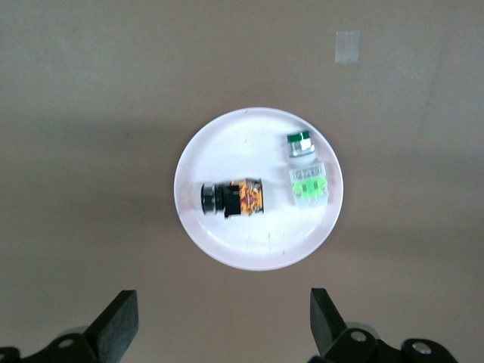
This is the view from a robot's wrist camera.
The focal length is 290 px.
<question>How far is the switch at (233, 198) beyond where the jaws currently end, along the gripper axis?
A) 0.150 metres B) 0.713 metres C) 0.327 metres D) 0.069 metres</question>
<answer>A)</answer>
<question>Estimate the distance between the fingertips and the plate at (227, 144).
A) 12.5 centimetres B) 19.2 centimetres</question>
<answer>B)</answer>
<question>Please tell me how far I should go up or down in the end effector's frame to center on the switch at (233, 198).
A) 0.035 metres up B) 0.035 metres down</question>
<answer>A)</answer>
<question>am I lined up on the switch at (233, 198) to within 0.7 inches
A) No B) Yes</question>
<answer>A)</answer>
